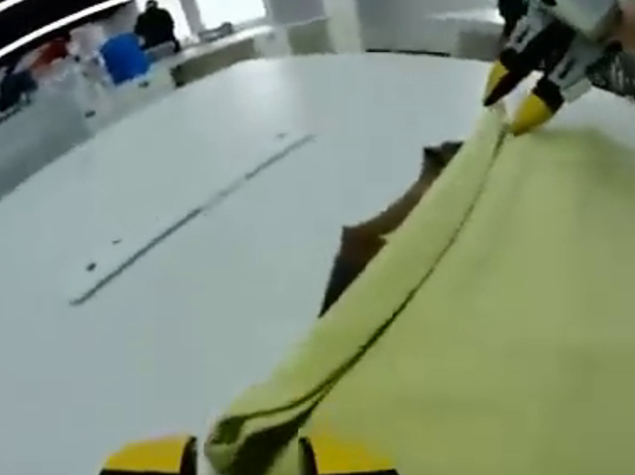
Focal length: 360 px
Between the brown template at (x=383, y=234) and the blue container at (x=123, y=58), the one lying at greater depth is the blue container.
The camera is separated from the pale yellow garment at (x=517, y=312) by 15.1 cm.
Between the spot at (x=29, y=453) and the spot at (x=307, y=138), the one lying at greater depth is the spot at (x=307, y=138).
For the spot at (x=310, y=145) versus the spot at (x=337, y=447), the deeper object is the spot at (x=310, y=145).
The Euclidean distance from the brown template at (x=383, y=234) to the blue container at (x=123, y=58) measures 254.8 cm.
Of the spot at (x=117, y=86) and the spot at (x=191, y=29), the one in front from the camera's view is the spot at (x=117, y=86).
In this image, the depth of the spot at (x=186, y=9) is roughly 482.7 cm.
